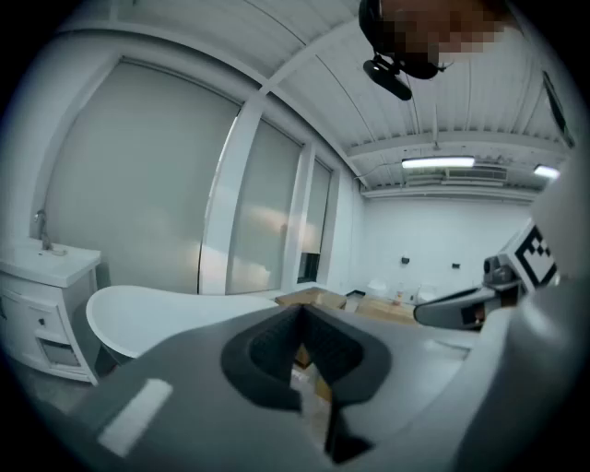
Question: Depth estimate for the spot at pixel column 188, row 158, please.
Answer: Around 95.8 cm.

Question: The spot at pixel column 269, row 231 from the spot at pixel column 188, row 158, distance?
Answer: Around 117.3 cm.

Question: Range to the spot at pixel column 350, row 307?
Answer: Around 239.1 cm.

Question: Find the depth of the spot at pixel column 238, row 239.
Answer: 140.9 cm or so.

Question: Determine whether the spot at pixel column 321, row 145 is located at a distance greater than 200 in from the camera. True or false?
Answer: false

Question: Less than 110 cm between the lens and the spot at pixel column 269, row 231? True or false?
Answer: false

